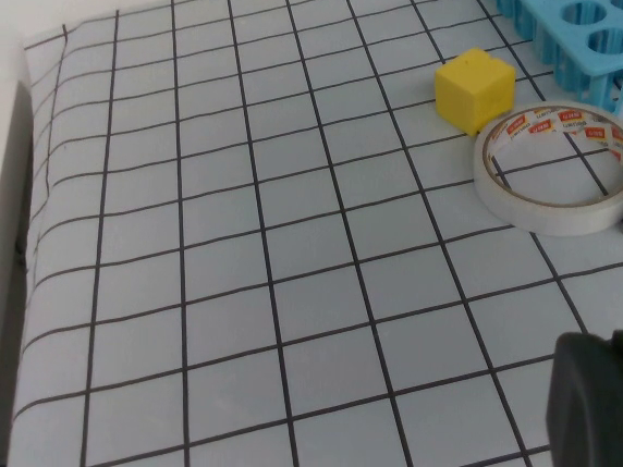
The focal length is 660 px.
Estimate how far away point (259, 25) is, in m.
0.580
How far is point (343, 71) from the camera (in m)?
0.516
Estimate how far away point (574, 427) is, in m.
0.100
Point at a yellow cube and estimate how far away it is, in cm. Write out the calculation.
Position in the image: (475, 85)
Endpoints: (439, 113), (509, 65)
Size in pixels = sqrt((509 - 439)^2 + (113 - 65)^2) = 85 px
True size: about 5.6 cm
Depth = focal length * true size / size in pixels = 660 * 5.6 / 85 = 43.5 cm
